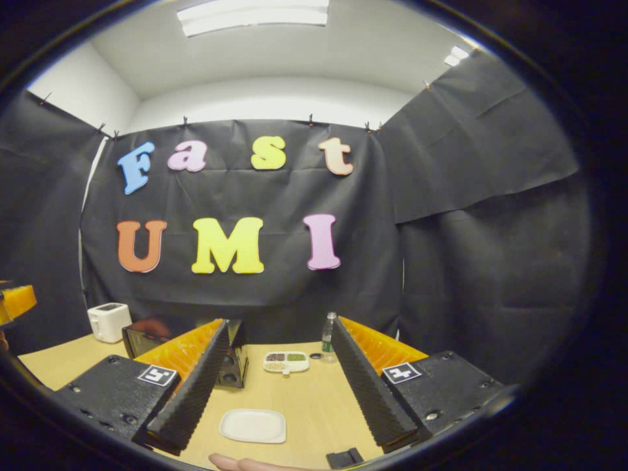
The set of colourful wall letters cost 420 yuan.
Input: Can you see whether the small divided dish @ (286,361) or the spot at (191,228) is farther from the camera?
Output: The spot at (191,228)
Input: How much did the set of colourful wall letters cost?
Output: The set of colourful wall letters cost 420 yuan.
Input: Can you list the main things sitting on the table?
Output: White appliance, dark box-like object, divided dish, bottle, white tray
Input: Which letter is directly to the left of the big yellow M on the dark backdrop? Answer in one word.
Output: U
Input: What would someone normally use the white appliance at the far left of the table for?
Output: It looks like a toaster, which is normally used for toasting bread.
